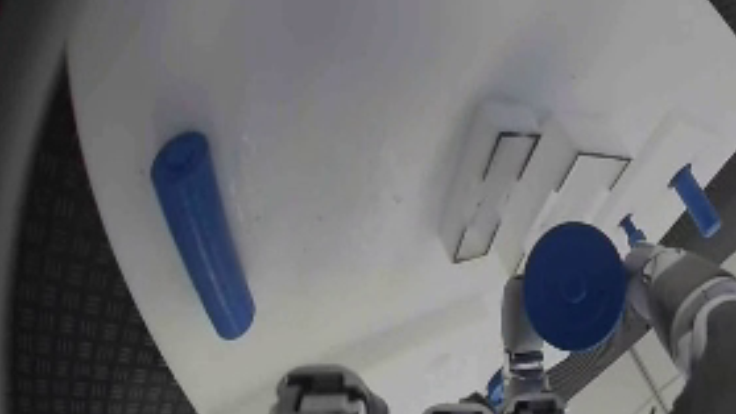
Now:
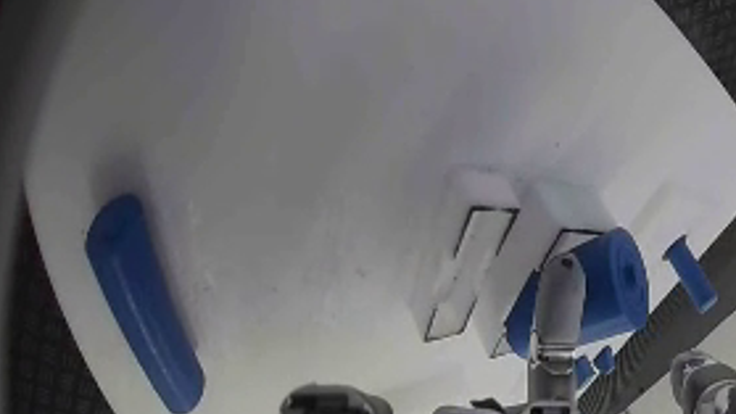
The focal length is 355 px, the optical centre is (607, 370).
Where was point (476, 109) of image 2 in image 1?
[502, 47]
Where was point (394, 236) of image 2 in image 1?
[427, 164]
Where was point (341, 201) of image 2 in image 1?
[382, 133]
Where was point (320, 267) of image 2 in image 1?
[360, 196]
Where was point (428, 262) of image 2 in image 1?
[457, 187]
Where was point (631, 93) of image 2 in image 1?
[640, 29]
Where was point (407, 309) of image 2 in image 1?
[436, 234]
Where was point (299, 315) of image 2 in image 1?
[339, 242]
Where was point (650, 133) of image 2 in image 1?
[656, 65]
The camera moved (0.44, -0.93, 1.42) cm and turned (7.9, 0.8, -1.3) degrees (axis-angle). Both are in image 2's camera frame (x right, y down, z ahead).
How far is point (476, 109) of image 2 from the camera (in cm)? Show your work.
In image 1: (502, 47)
Lens distortion: too large to triangulate
Estimated depth: about 8.2 cm
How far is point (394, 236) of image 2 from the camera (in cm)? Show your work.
In image 1: (427, 164)
Lens distortion: too large to triangulate
Estimated depth: about 9.4 cm
